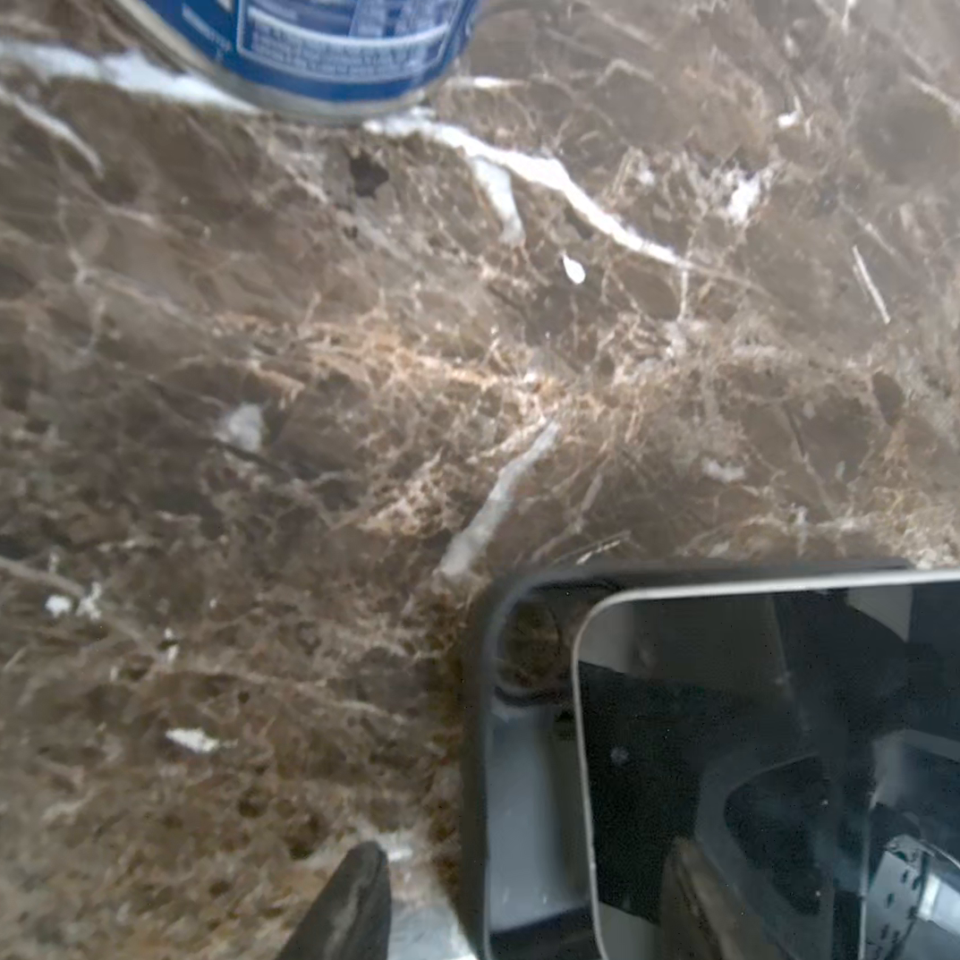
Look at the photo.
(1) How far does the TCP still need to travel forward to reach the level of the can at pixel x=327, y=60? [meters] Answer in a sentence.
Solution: To be level with the can at pixel x=327, y=60, the gripper must still advance 0.065 m.
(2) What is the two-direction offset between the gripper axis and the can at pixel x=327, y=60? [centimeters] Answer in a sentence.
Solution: The alignment correction needed for the can at pixel x=327, y=60 in gripper coordinates is 3.2 cm left and 10.9 cm up.
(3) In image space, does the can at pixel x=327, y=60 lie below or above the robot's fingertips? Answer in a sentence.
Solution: In the image, the can at pixel x=327, y=60 is above the robot's fingertips.
